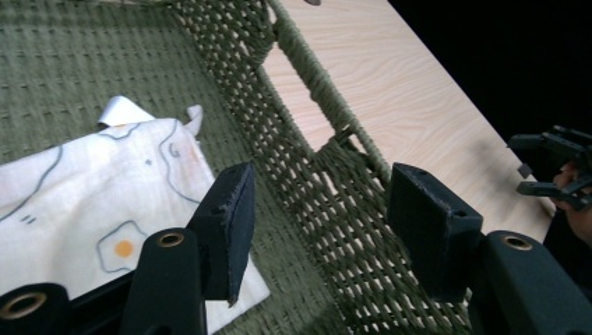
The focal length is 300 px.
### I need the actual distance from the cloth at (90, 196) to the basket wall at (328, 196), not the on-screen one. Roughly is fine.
~15 cm

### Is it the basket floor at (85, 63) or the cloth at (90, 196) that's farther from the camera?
the basket floor

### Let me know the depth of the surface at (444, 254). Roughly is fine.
~7 cm

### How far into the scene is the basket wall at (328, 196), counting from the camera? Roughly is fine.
~21 cm

